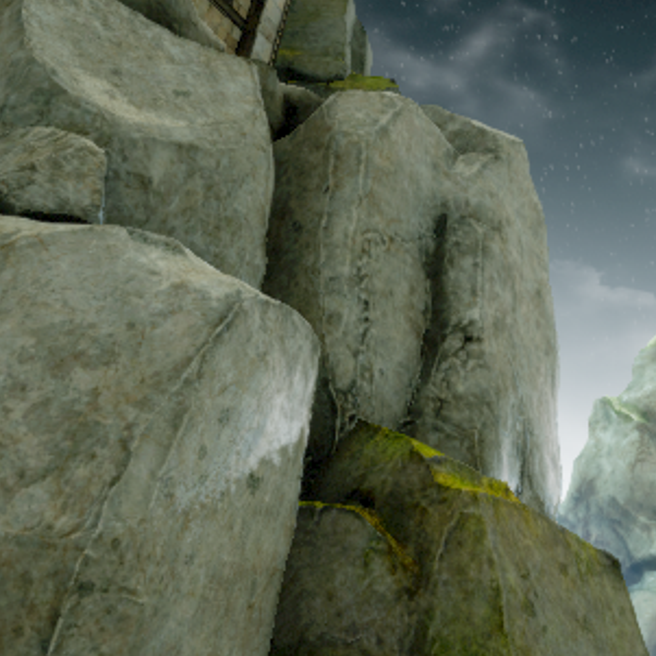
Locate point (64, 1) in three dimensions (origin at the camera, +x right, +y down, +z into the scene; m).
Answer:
(-3.71, -4.63, 9.57)

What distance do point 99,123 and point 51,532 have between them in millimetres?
5039

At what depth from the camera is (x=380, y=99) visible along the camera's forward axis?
12515 mm

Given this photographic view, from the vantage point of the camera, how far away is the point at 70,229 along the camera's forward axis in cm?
671

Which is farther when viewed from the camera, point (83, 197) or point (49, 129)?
point (49, 129)

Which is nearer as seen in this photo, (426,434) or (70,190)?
(70,190)

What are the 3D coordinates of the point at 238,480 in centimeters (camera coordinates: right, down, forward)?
(-73, 124, 646)

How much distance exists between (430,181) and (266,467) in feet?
27.1

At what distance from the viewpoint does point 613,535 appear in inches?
2188

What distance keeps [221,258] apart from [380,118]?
432 centimetres

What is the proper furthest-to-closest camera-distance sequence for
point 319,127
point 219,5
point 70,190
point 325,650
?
point 219,5, point 319,127, point 325,650, point 70,190

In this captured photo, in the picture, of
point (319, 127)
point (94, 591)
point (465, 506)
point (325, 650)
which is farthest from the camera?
point (319, 127)

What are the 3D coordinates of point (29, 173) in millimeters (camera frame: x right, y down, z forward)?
(-3047, -1646, 7355)

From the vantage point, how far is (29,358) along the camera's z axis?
5742 millimetres

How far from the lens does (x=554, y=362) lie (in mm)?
16209

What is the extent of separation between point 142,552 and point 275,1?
15.1 meters

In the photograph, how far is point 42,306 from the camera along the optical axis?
604cm

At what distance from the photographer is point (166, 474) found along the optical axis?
5.47m

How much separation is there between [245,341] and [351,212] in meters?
5.86

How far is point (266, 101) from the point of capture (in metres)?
12.8

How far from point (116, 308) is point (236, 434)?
1465mm

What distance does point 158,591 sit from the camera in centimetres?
552

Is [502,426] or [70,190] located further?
[502,426]
